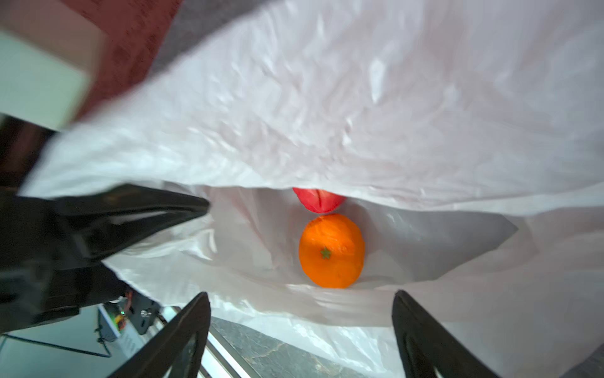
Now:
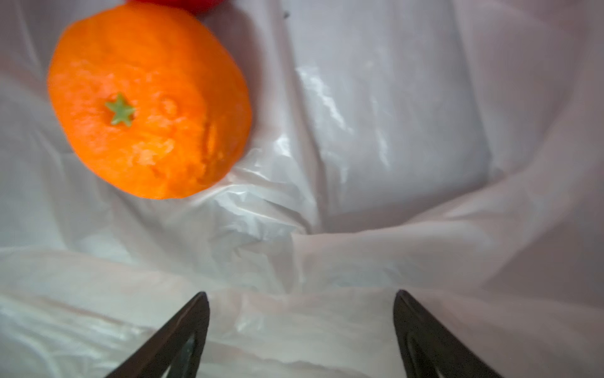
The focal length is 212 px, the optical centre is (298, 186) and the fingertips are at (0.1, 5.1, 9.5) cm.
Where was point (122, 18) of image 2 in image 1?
[326, 223]
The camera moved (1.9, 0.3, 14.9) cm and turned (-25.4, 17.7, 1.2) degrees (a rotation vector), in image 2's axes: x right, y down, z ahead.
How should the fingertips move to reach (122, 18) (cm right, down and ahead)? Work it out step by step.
Match in image 1: (326, 223)
Lens distortion: small
Without the rotation = (326, 223) rotated by (25.4, -17.7, -1.2) degrees = (258, 126)
Shift in x = 258 − 122 = 136 px
Pixels from centre = 258 − 298 = -40 px
Depth = (focal length × move right − pixels from centre × move ahead) / shift = (212 × 1.9 − (-40) × 14.9) / 136 = (402.8 − (-596)) / 136 = 998.8 / 136 = 7.3 cm
Right of the camera ≈ -6.1 cm
Down from the camera ≈ -5.5 cm
From the fingertips = (right, down, depth) − fingertips = (-6.1, -5.5, 7.3) − (0.1, 5.1, 9.5) = (-6.2, -10.6, -2.2) cm
Is that point where the fingertips would close? no
